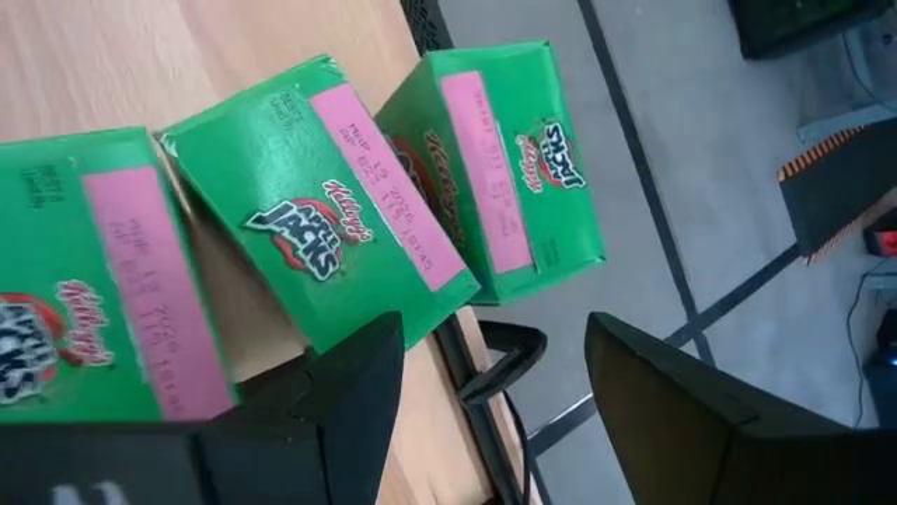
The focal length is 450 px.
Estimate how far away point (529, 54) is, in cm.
13.0
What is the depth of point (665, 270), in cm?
175.4
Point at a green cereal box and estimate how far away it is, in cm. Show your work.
Position in the image: (474, 117)
Edge pixels: (454, 50), (522, 295)
Size in pixels = √((522 − 454)² + (295 − 50)²) = 254 px
Physical size ≈ 6.8 cm
Depth = focal length × physical size / size in pixels = 450 × 6.8 / 254 = 12.0 cm
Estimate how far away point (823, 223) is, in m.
2.31
